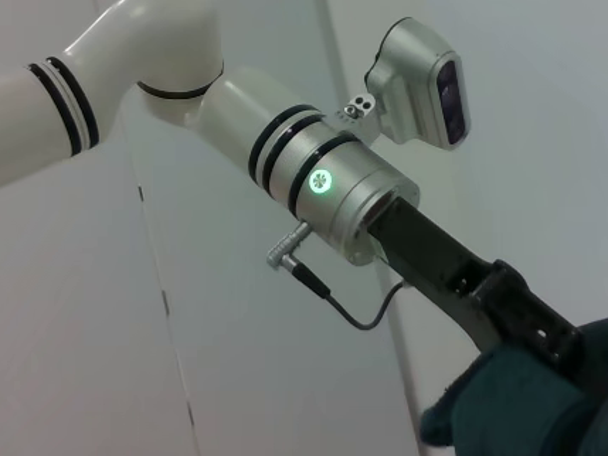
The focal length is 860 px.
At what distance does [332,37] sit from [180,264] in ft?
1.449

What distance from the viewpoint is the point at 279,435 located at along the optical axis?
1.353 meters

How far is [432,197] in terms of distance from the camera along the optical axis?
1121 millimetres

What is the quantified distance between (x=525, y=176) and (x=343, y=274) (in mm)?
533

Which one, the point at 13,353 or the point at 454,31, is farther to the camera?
the point at 13,353

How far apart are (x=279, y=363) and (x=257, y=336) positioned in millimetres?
55

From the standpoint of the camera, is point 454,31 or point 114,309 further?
point 114,309

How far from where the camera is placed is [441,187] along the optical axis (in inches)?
42.84

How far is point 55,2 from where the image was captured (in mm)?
1388

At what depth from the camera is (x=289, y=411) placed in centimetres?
135.6

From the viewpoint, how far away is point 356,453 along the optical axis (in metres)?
1.357

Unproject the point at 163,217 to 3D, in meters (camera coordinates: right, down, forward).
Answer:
(-0.219, -0.017, 1.365)

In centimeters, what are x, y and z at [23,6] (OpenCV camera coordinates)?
(-44.0, -35.1, 138.5)

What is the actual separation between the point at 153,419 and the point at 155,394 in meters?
0.038

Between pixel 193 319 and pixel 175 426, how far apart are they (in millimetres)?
163

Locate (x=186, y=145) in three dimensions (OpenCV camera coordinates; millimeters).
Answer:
(-186, -132, 1375)

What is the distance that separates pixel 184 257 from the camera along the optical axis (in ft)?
4.472

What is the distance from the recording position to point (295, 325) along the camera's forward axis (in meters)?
1.364

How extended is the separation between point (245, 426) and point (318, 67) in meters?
0.583

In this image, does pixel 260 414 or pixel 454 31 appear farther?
pixel 260 414

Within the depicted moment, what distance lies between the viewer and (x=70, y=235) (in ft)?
4.459
